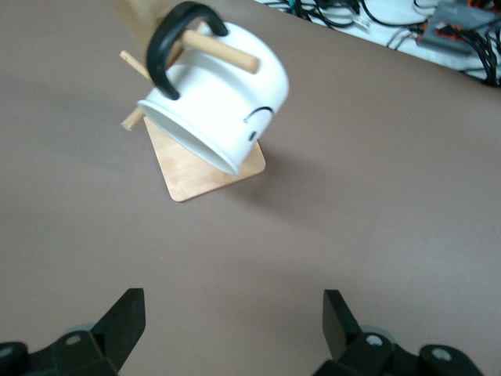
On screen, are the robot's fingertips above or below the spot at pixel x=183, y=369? above
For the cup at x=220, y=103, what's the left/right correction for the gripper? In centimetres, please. 1.2 cm to the left
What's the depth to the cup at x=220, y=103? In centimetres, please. 20.8 cm
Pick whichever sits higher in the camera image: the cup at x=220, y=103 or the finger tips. the cup at x=220, y=103
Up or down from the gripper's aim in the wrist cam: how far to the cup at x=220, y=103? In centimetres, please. 11.9 cm up
